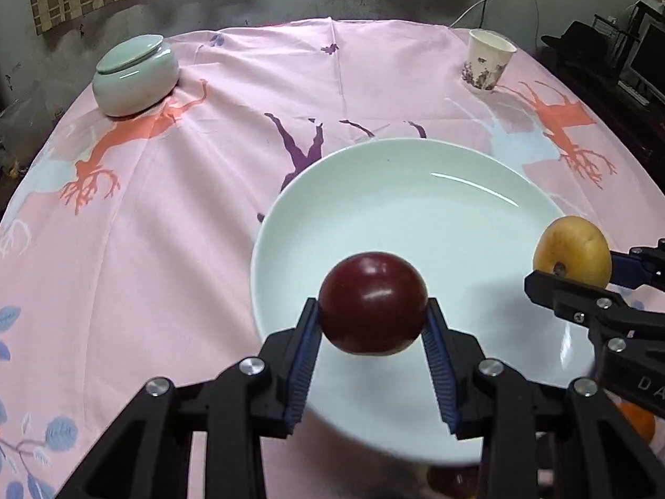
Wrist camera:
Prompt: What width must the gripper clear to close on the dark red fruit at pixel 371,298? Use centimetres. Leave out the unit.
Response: 3.9

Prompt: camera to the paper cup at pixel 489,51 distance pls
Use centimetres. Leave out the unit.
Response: 37.2

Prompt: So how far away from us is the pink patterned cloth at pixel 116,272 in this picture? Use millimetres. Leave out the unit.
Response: 203

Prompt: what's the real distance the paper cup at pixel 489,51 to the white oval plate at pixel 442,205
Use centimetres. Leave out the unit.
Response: 25.6

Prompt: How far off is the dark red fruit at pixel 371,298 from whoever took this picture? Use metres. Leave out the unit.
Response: 0.109

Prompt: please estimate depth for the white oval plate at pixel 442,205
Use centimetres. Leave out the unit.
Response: 27.5

